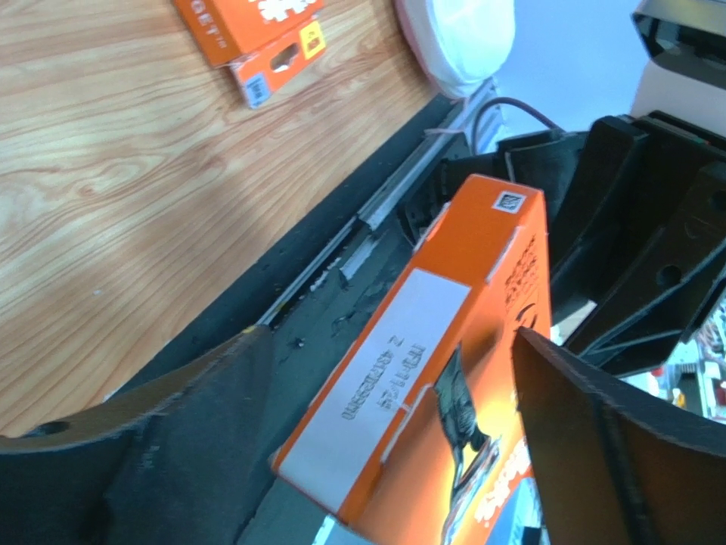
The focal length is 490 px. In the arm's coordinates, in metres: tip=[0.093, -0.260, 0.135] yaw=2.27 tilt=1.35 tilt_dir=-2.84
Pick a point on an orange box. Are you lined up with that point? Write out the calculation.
Orange box: at (412, 411)
Going straight down, the gripper lands at: (391, 339)
Gap right in the picture ≈ -0.026 m, after correcting for the viewing angle (in raw pixels, the point is right of the landing spot)
Gap up in the picture ≈ -0.020 m
Picture right, in the arm's axes = (cos(yaw), sin(yaw)) = (cos(2.27), sin(2.27)) = (-0.644, 0.765)
Picture up, in the arm's axes = (-sin(yaw), cos(yaw)) = (-0.765, -0.644)
Move = gap right × picture right + gap up × picture up = -0.026 × (-0.644, 0.765) + (-0.020) × (-0.765, -0.644) = (0.032, -0.007) m
Target = tip + move = (0.093, -0.260) + (0.032, -0.007) = (0.125, -0.267) m
Length of the move = √(0.032² + (-0.007)²) = 0.033 m
Lined up (within 0.02 m)? 0.033 ≥ 0.02, so no
